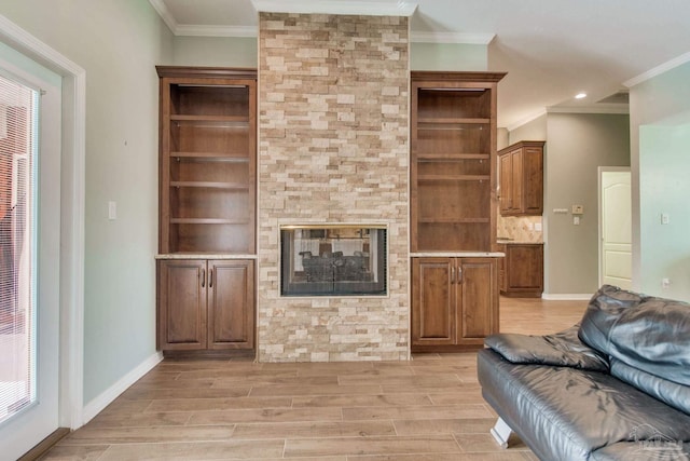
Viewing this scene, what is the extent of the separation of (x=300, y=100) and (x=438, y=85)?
4.27ft

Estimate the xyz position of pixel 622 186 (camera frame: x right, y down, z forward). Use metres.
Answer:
(4.79, -0.76, 6.03)

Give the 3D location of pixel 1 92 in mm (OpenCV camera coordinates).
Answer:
(-1635, -657, 1663)

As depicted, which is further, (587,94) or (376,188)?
(587,94)

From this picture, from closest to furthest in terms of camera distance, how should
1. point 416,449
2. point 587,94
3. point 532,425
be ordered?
point 532,425 → point 416,449 → point 587,94

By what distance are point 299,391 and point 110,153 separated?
6.97ft

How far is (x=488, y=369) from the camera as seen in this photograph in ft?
5.99

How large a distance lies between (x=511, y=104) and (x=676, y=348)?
16.6ft

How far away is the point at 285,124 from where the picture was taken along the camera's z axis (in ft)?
10.1

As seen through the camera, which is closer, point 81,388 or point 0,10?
point 0,10

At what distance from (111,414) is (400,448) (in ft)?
5.97

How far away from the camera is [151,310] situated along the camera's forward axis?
298 cm

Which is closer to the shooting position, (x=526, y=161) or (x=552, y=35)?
(x=552, y=35)

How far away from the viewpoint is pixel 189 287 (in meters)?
3.08

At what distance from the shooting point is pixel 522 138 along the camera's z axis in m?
6.58

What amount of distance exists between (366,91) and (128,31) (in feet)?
6.27

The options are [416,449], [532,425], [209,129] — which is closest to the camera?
[532,425]

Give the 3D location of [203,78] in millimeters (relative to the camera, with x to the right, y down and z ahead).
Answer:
(-1268, -1360, 3123)

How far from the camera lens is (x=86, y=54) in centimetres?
217

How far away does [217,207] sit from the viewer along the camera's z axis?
3.43m

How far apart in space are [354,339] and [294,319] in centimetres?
56

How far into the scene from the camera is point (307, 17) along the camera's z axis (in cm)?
309

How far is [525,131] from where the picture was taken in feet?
21.2
